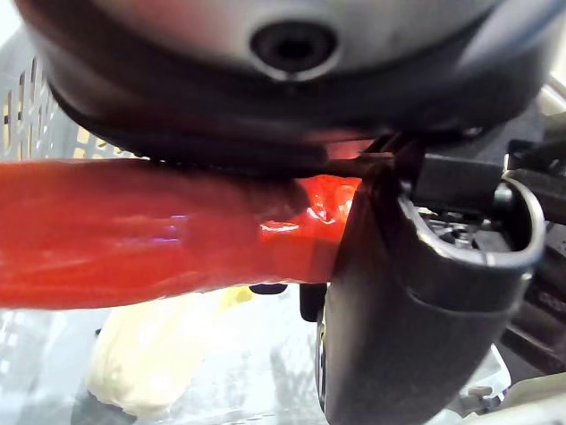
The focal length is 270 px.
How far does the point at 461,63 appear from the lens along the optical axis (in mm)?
42

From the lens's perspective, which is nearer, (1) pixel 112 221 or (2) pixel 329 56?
(2) pixel 329 56

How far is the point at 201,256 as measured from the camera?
0.233 feet

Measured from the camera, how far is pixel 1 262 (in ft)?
0.21

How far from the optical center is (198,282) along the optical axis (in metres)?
0.07

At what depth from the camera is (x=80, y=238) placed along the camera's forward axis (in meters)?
0.07

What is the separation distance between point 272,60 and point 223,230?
4.2 centimetres

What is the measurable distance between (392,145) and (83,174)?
0.247 ft

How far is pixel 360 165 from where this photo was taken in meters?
0.08

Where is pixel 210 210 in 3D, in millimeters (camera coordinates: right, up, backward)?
(-19, 0, -71)

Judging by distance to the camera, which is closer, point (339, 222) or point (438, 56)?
point (438, 56)

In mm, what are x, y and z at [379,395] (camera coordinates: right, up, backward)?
(23, -44, -60)

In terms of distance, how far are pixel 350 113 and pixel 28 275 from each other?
0.267 ft

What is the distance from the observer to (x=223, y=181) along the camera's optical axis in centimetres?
7.5

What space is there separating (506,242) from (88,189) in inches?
3.66

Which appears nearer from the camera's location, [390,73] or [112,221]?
[390,73]

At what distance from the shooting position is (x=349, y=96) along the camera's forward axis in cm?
4.7

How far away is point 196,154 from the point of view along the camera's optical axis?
0.222ft

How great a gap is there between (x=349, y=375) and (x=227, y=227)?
4.9cm

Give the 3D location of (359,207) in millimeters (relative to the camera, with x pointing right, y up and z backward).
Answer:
(19, 1, -65)
